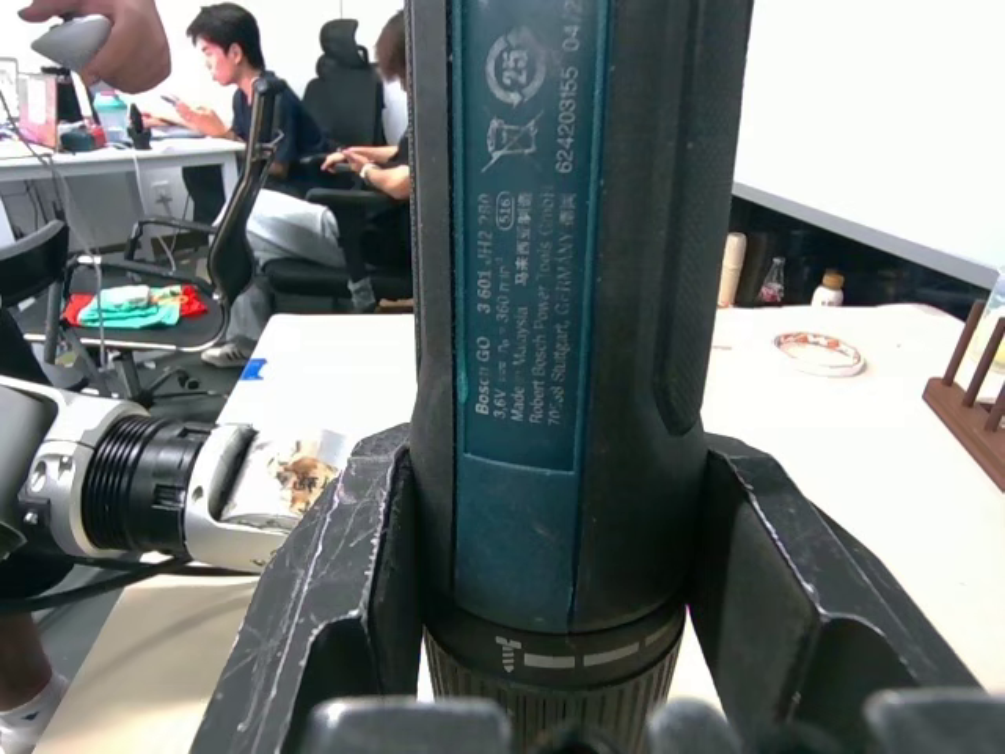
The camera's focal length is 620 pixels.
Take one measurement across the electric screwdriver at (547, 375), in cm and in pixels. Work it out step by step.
True size ≈ 3.2 cm
Opposite edges: (420, 375), (704, 375)
Size in the image = 704 − 420 = 284 px
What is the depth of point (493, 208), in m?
0.061
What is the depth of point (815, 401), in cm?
53.5
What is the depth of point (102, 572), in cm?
28.8
